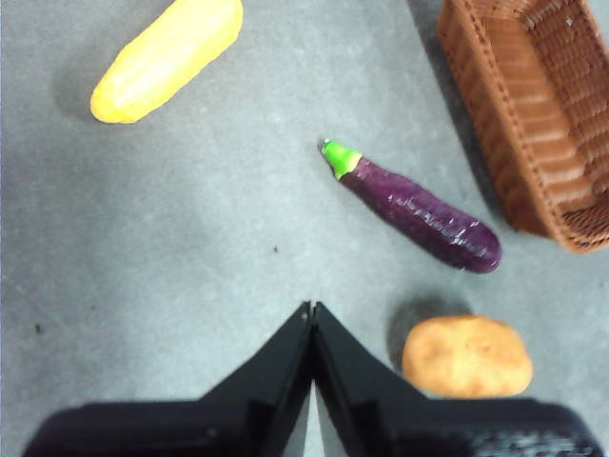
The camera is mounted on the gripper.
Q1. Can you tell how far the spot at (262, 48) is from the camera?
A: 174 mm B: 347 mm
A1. B

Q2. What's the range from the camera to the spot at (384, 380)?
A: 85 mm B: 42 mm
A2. A

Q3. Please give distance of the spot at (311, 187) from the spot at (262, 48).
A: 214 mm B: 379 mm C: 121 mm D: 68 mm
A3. C

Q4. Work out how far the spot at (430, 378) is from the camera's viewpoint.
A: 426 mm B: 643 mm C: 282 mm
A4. C

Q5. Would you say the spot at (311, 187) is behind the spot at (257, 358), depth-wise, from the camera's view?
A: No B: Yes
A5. B

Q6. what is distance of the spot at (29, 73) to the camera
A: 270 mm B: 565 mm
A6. A

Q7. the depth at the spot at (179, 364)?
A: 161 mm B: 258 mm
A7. B

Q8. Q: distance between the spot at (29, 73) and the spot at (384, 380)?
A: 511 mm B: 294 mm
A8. B

